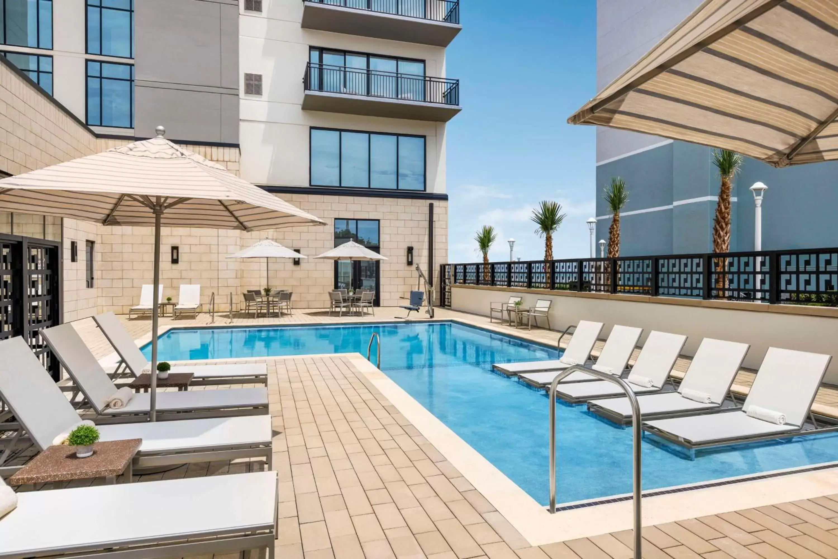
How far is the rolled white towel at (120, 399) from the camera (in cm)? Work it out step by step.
Endpoints: (109, 409), (131, 388)
Real size ≈ 25.0 cm
Size in pixels = √((131 − 109)² + (409 − 388)²) = 30 px
Focal length ≈ 500 px
Depth = focal length × real size ÷ size in pixels = 500 × 25.0 ÷ 30 = 416.7 cm
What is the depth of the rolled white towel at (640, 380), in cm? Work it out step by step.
Endpoints: (627, 377), (653, 384)
Real size ≈ 32.1 cm
Size in pixels = √((653 − 627)² + (384 − 377)²) = 27 px
Depth = focal length × real size ÷ size in pixels = 500 × 32.1 ÷ 27 = 594.4 cm
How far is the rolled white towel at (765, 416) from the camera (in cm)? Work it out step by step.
Endpoints: (746, 409), (785, 420)
Real size ≈ 37.5 cm
Size in pixels = √((785 − 746)² + (420 − 409)²) = 41 px
Depth = focal length × real size ÷ size in pixels = 500 × 37.5 ÷ 41 = 457.3 cm
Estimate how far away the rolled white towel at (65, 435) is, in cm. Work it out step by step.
Endpoints: (53, 445), (92, 420)
Real size ≈ 26.9 cm
Size in pixels = √((92 − 53)² + (445 − 420)²) = 46 px
Depth = focal length × real size ÷ size in pixels = 500 × 26.9 ÷ 46 = 292.4 cm
